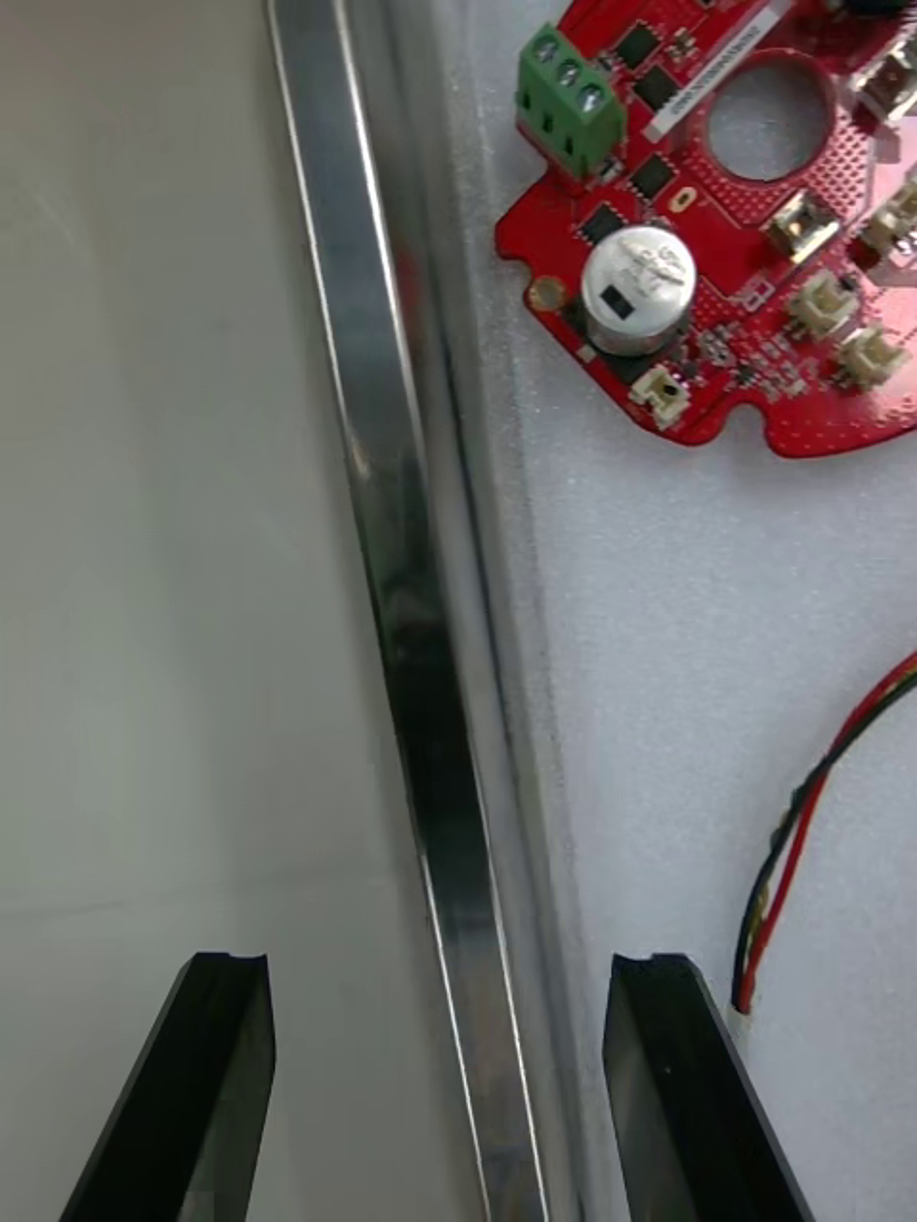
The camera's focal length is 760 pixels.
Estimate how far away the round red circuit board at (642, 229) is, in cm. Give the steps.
Physical size ≈ 5.5 cm
Edges: (497, 229), (858, 229)
Size in pixels = 858 − 497 = 361 px
Distance from the camera = focal length × physical size ÷ size in pixels = 760 × 5.5 ÷ 361 = 11.6 cm
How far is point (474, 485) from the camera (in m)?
0.134
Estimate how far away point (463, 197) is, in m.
0.126
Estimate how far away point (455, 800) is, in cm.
12.0
